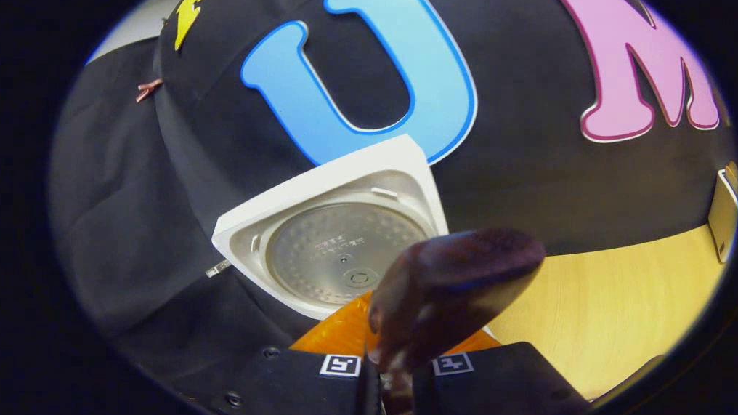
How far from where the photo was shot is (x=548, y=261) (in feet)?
1.30

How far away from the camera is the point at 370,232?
9.00 inches

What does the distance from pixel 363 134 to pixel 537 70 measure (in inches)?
9.27

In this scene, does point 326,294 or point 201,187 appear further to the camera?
point 201,187

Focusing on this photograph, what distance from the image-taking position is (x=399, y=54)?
197 mm

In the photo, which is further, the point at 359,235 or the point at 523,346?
the point at 359,235

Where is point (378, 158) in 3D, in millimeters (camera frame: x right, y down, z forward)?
(8, -45, 184)

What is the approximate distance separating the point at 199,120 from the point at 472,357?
0.53 metres

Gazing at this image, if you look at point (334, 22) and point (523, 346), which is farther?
point (334, 22)

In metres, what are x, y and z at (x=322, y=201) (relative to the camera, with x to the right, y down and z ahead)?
(-0.040, -0.005, 0.198)

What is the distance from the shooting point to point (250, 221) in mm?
189

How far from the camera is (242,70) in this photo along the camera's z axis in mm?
263

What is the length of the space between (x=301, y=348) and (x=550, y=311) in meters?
0.45

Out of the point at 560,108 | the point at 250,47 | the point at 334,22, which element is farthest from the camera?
the point at 250,47

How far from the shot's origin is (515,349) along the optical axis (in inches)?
2.51

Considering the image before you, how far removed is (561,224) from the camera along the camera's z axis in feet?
0.99

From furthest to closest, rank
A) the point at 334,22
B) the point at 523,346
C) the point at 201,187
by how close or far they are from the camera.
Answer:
1. the point at 201,187
2. the point at 334,22
3. the point at 523,346

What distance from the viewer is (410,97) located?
235 millimetres

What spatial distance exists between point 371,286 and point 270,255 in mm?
127

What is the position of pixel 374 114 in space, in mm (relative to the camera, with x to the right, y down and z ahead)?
(6, -133, 273)

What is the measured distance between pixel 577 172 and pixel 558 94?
130 mm

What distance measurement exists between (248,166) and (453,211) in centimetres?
37.9

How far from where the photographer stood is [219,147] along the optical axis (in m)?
0.38
